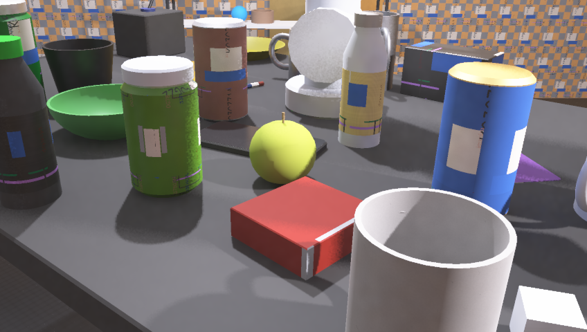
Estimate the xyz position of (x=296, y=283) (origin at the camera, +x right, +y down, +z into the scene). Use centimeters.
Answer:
(0.2, 8.0, 34.1)

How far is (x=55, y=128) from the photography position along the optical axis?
60.7 cm

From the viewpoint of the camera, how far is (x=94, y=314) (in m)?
0.335

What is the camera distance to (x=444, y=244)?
0.285 meters

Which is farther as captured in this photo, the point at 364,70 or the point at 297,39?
the point at 297,39

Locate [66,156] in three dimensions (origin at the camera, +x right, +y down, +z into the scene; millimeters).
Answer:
(-238, -10, 531)

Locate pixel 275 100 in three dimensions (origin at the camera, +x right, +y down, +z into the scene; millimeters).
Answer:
(-27, -95, 736)

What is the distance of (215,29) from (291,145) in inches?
8.60

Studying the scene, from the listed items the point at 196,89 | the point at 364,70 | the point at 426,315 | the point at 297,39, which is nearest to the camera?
the point at 426,315

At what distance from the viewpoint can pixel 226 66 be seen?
0.610m

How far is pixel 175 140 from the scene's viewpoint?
1.402ft

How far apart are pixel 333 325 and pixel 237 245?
0.109 meters

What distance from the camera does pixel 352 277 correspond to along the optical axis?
25.2 cm

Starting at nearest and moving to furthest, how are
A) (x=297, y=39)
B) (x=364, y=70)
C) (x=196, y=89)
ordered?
(x=196, y=89) → (x=364, y=70) → (x=297, y=39)

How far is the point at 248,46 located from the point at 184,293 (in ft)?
2.659

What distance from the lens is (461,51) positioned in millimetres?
731

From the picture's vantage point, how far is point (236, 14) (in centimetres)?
207.4

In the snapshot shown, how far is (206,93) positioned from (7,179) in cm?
26.5

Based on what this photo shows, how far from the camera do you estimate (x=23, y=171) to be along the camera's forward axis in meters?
0.414

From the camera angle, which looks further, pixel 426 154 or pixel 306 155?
pixel 426 154

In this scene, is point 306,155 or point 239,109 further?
point 239,109

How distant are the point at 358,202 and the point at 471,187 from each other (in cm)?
9.4

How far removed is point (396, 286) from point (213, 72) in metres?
0.446
